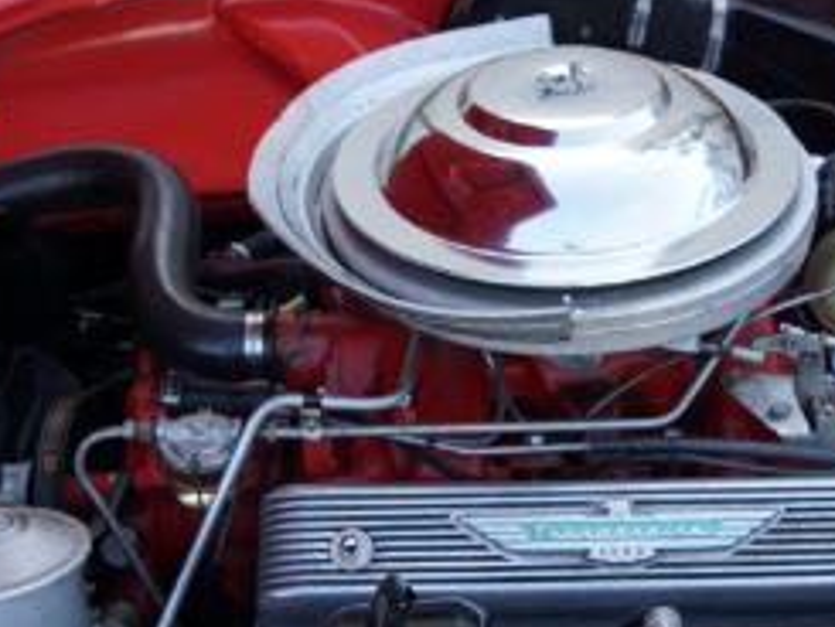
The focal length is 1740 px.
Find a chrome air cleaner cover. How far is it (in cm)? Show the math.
Location: (536, 192)
Edge pixels: (257, 165), (809, 219)
Size in the image = √((809 − 257)² + (219 − 165)²) = 555 px
True size ≈ 32.5 cm
Distance from the camera = focal length × true size / size in the image = 1740 × 32.5 / 555 = 101.9 cm
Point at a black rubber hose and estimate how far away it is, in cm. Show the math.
Location: (144, 253)
Edge pixels: (28, 155), (274, 366)
Size in the image = √((274 − 28)² + (366 − 155)²) = 324 px
True size ≈ 21.7 cm
Distance from the camera = focal length × true size / size in the image = 1740 × 21.7 / 324 = 116.5 cm
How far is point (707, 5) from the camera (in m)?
1.320
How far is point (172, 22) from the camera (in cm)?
137.1
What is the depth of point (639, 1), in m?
1.308
